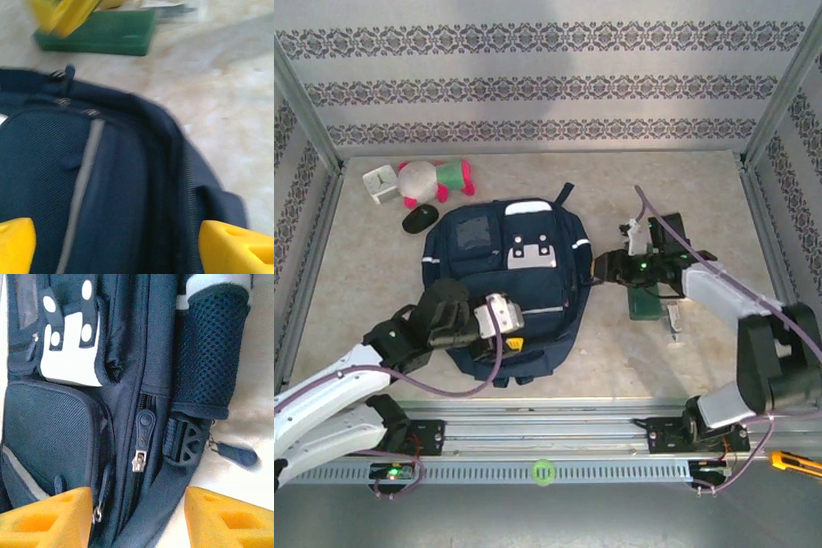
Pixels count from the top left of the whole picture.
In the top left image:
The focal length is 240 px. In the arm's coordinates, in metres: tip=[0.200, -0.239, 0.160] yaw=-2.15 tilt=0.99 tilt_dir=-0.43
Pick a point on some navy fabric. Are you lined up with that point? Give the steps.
Navy fabric: at (118, 180)
Going straight down, the gripper lands at: (144, 254)
Gap right in the image ≈ -0.019 m
Gap up in the image ≈ 0.060 m
Image right, in the arm's axes = (cos(yaw), sin(yaw)) = (cos(-2.15), sin(-2.15)) = (-0.547, -0.837)
Image up, in the arm's axes = (-sin(yaw), cos(yaw)) = (0.837, -0.547)
Move = gap right · image right + gap up · image up = -0.019 · (-0.547, -0.837) + 0.060 · (0.837, -0.547) = (0.061, -0.017) m
New position = tip + move = (0.200, -0.239) + (0.061, -0.017) = (0.261, -0.256) m
Distance to move = √(0.061² + (-0.017)²) = 0.063 m
Lined up (within 0.02 m)? 0.063 ≥ 0.02, so no
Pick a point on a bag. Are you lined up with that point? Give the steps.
Bag: at (52, 162)
Going straight down, the gripper lands at: (144, 254)
Gap right in the image ≈ -0.076 m
Gap up in the image ≈ 0.076 m
Image right, in the arm's axes = (cos(yaw), sin(yaw)) = (cos(-2.15), sin(-2.15)) = (-0.547, -0.837)
Image up, in the arm's axes = (-sin(yaw), cos(yaw)) = (0.837, -0.547)
Move = gap right · image right + gap up · image up = -0.076 · (-0.547, -0.837) + 0.076 · (0.837, -0.547) = (0.105, 0.022) m
New position = tip + move = (0.200, -0.239) + (0.105, 0.022) = (0.305, -0.217) m
Distance to move = √(0.105² + 0.022²) = 0.107 m
Lined up (within 0.02 m)? 0.107 ≥ 0.02, so no
